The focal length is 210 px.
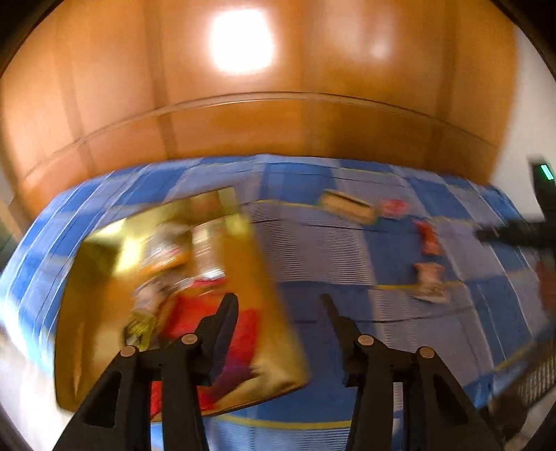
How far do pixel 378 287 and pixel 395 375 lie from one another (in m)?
0.197

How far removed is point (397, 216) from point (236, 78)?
1.505 ft

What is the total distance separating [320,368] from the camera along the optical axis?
0.174 metres

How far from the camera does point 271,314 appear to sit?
0.212 meters

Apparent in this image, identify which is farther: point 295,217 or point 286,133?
point 286,133

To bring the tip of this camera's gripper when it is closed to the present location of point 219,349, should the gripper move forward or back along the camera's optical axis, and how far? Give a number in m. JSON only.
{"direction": "back", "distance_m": 0.056}

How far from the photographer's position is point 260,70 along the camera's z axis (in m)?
0.373

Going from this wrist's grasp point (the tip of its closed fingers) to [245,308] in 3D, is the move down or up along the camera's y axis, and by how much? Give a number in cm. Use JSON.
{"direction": "down", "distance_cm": 3.7}

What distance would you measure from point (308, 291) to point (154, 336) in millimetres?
175

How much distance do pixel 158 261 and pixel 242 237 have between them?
121mm

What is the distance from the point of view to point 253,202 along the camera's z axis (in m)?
0.355

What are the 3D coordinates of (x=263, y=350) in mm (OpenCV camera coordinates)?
(-13, 105, 189)

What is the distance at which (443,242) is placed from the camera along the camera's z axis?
0.295 m

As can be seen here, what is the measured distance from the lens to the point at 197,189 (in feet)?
1.292

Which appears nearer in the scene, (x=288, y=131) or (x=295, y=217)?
(x=295, y=217)

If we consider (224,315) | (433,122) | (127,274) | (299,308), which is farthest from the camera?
(433,122)

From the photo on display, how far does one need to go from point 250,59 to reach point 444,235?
1.807 feet

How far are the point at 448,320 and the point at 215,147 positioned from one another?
614 mm

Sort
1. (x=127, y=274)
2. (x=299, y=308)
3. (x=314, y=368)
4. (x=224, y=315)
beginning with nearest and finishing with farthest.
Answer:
1. (x=224, y=315)
2. (x=314, y=368)
3. (x=299, y=308)
4. (x=127, y=274)

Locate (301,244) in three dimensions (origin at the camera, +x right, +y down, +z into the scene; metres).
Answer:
(0.034, 0.003, 0.289)

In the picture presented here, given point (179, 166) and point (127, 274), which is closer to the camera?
point (127, 274)

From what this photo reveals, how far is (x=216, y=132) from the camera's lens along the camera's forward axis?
48.6 centimetres

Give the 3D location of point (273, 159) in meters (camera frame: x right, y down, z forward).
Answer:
(-0.008, -0.192, 0.473)

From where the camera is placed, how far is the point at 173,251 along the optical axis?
25.0cm

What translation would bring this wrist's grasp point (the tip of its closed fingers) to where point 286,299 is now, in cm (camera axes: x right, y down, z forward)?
(1.1, 2.9, 9.9)

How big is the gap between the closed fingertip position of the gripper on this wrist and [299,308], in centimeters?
10.1

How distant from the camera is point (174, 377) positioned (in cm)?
5.2
